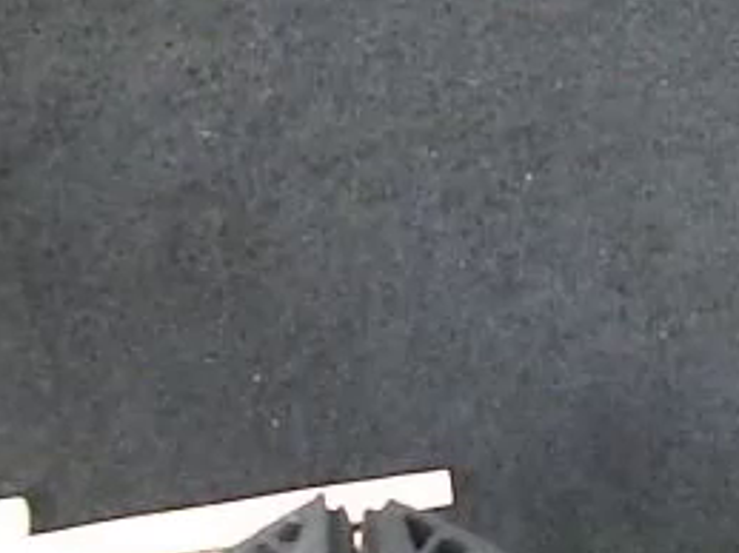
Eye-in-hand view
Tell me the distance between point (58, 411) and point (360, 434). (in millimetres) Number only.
42
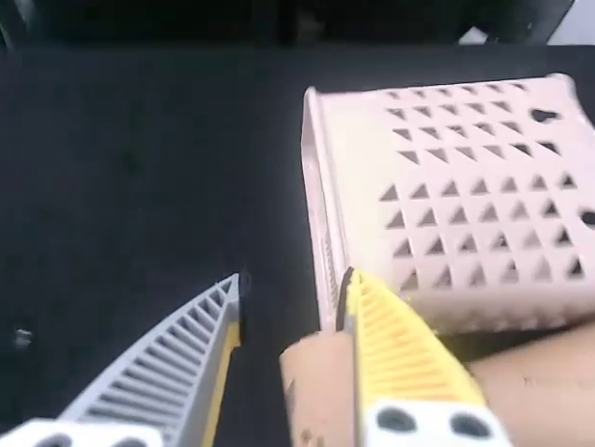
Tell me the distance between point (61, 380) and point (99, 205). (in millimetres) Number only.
110
